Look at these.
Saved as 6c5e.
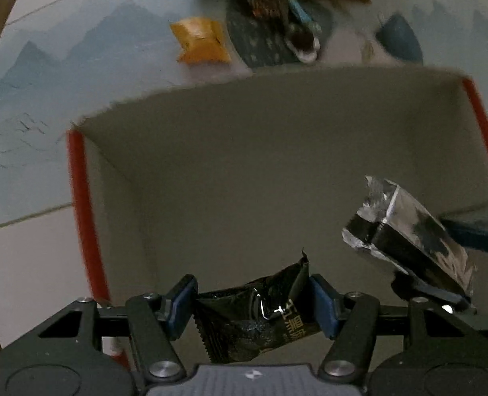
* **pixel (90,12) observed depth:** 27.2 cm
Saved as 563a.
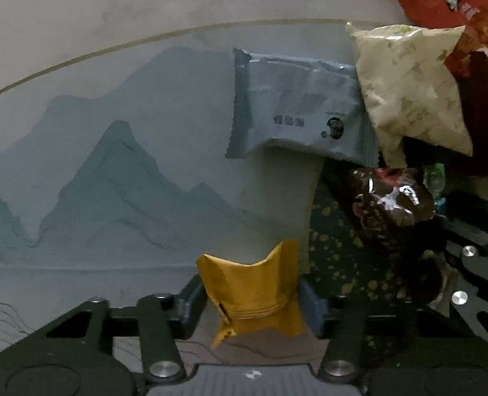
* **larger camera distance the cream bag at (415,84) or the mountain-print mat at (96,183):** the mountain-print mat
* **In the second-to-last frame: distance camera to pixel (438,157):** 22.7 cm
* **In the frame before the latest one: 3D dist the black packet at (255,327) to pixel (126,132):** 13.0 cm
